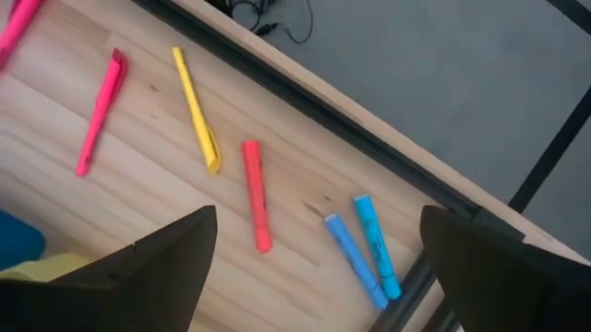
Should the hand be moved left or right to match up with the blue marker located at (337, 229)? Reply in plain English.
=> Easy: right.
How far to go forward till I'm level with the blue marker located at (337, 229), in millimeters? Reply in plain English.
=> 181 mm more.
How far across, left or right, is the red marker located at (251, 153) from the jaws, in millimeters? Reply in plain English.
=> Maybe 53 mm left.
After a 160 mm push forward along its pointing axis, is the end effector still shy of the yellow marker located at (204, 133)? Write 1 for yes and 0 for no.
=> 1
The red marker located at (251, 153) — depth, in millimeters? Reply in plain English.
=> The camera is 310 mm from the red marker located at (251, 153).
